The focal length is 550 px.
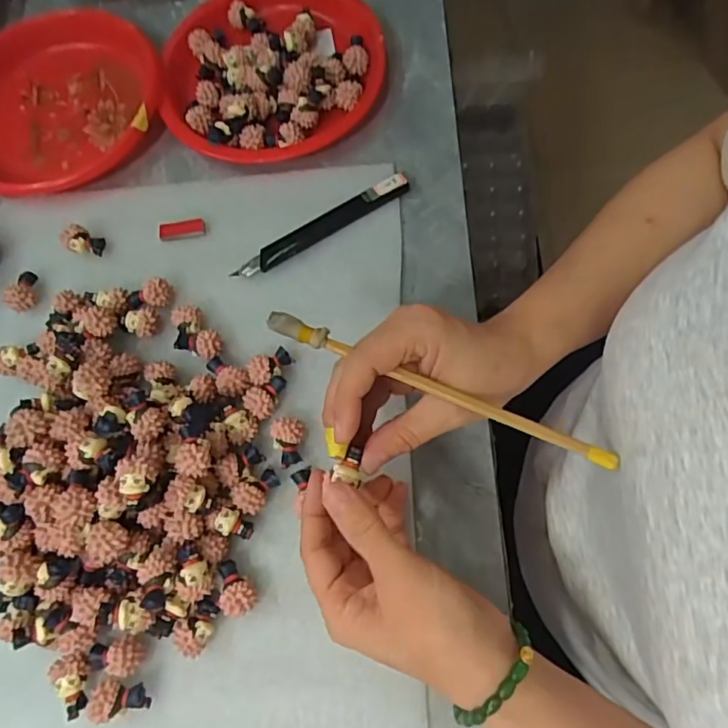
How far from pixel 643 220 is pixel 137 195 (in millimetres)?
355

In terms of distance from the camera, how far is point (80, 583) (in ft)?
1.038

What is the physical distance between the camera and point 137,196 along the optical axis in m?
0.422

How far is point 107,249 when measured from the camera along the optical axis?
40.5cm

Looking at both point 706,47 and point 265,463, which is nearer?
point 265,463

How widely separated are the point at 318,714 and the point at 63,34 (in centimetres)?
54.1

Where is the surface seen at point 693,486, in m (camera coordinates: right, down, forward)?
(0.129, 0.048, 0.219)

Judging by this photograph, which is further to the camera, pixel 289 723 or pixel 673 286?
pixel 289 723

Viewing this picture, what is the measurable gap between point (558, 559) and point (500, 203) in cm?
79.3

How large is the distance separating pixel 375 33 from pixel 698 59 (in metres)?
1.292

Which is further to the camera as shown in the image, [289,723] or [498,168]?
[498,168]

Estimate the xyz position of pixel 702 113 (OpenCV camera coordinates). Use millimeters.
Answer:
(853, -632, 1397)

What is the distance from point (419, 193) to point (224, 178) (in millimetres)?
149

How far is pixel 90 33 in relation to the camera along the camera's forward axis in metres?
0.453

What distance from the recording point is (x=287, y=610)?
0.321 m

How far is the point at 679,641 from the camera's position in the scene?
0.216 meters

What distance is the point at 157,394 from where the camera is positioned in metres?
0.337

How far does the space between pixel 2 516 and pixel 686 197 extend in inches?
16.79

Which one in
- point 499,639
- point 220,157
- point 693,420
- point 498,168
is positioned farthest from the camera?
point 498,168

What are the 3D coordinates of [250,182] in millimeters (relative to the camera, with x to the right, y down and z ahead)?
(-86, -138, 415)

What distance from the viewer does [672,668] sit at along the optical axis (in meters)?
0.218

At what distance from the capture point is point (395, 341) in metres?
0.267

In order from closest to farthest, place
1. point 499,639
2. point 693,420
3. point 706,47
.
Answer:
point 693,420
point 499,639
point 706,47
